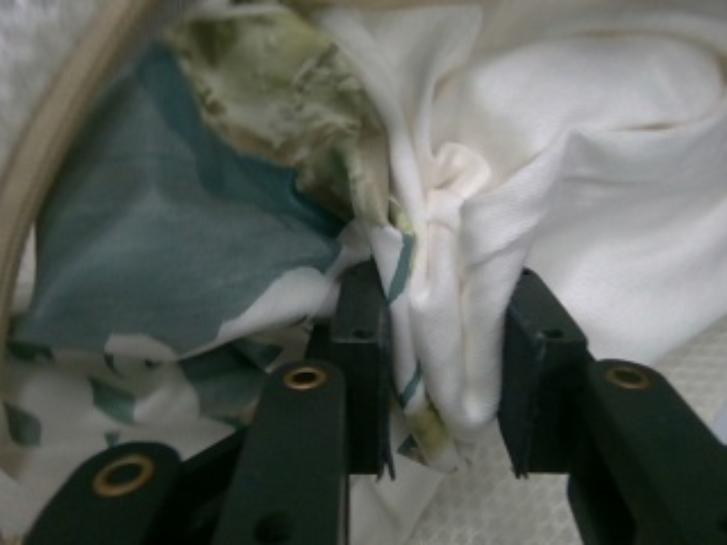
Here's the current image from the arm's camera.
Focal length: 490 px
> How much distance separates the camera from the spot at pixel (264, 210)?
About 3.3in
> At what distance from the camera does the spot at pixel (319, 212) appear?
About 3.4in
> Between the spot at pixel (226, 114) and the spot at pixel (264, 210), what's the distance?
About 0.6in
